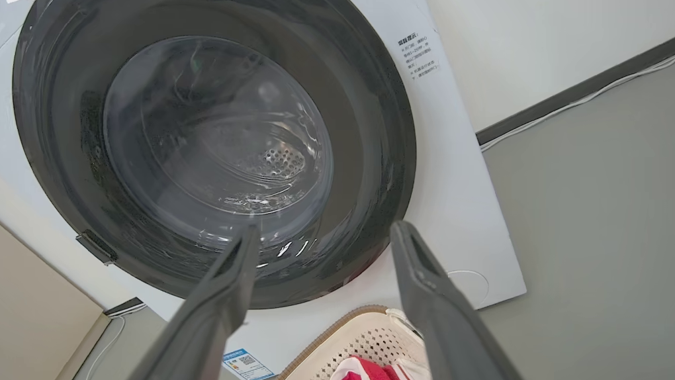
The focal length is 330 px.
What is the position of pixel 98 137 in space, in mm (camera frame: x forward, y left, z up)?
(382, 300, 65)

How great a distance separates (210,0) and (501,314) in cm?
62.7

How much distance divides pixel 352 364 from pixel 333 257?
212 millimetres

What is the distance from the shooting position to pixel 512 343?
1.730ft

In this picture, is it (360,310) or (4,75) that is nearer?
(4,75)

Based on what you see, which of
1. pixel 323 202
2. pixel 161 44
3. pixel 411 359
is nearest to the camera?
pixel 161 44

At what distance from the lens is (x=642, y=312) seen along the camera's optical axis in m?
0.475

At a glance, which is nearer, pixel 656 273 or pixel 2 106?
pixel 2 106

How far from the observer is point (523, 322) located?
21.42 inches

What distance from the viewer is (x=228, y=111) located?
404 mm

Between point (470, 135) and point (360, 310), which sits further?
point (360, 310)

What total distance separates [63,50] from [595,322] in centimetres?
77.3

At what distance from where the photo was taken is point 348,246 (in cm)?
43.5

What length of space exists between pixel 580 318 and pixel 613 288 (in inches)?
2.91

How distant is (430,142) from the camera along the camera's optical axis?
0.391m

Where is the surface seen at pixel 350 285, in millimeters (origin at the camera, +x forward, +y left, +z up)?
(528, -20, -155)

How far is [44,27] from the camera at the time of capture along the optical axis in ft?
0.944

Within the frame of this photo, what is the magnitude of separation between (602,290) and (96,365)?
154.2cm

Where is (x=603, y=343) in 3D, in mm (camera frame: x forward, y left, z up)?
(469, -376, -218)

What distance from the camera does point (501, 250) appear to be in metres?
0.490

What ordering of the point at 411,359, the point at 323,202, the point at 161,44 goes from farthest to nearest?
1. the point at 411,359
2. the point at 323,202
3. the point at 161,44

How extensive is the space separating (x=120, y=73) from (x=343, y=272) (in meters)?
0.373

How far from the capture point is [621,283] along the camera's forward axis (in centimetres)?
51.7
